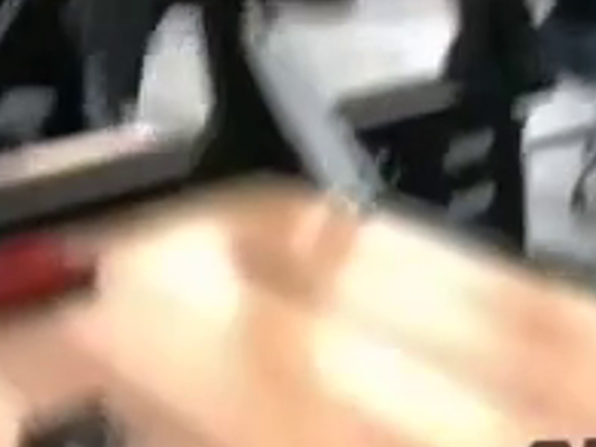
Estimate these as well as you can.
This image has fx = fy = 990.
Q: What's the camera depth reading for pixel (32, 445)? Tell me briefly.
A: Pixel (32, 445) is at a depth of 379 mm.
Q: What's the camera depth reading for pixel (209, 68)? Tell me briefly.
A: Pixel (209, 68) is at a depth of 671 mm.
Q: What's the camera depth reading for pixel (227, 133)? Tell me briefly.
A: Pixel (227, 133) is at a depth of 679 mm.
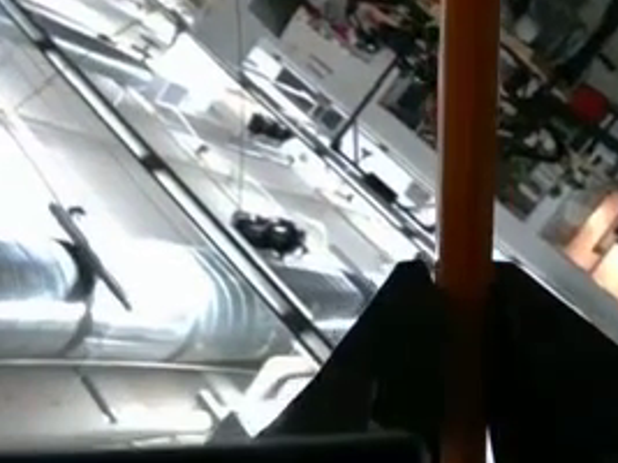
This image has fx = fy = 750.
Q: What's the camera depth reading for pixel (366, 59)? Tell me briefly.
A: Pixel (366, 59) is at a depth of 4224 mm.
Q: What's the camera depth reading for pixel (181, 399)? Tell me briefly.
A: Pixel (181, 399) is at a depth of 3607 mm.
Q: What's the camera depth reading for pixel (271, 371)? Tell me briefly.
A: Pixel (271, 371) is at a depth of 3854 mm.
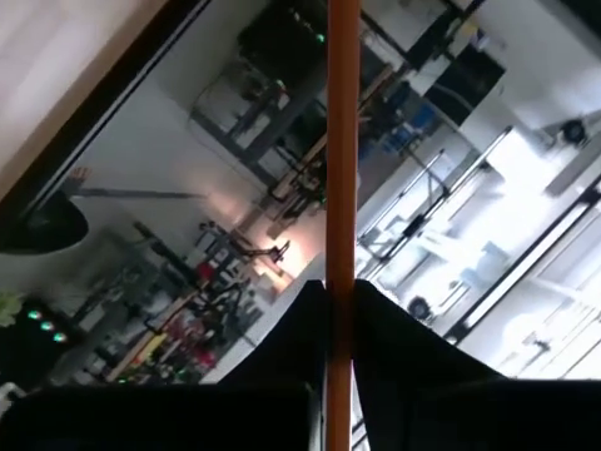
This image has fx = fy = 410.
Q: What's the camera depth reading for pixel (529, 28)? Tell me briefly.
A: Pixel (529, 28) is at a depth of 3500 mm.
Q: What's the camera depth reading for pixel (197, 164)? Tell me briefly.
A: Pixel (197, 164) is at a depth of 3360 mm.
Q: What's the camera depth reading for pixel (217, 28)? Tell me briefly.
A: Pixel (217, 28) is at a depth of 2284 mm.
